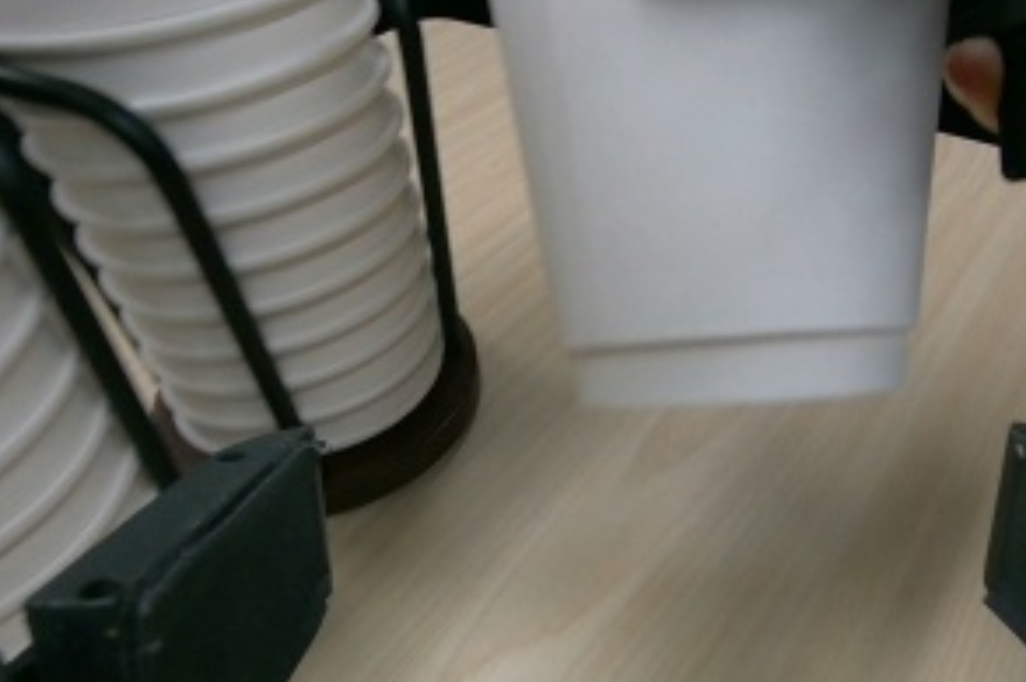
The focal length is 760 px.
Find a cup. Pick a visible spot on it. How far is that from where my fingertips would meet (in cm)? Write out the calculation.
Where the fingertips would meet: pixel (668, 445), depth ≈ 11.2 cm
Cup: pixel (726, 103), depth ≈ 10.5 cm
Forward = object depth - fingertip depth = 10.5 - 11.2 = -0.7 cm
Right of the fingertips ≈ 0.8 cm
Down from the fingertips ≈ -4.8 cm
Distance = √(forward² + right² + down²) = √((-0.7)² + 0.8² + (-4.8)²) = 4.9 cm
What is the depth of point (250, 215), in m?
0.165
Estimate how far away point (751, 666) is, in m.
0.190
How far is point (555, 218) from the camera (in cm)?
12.3
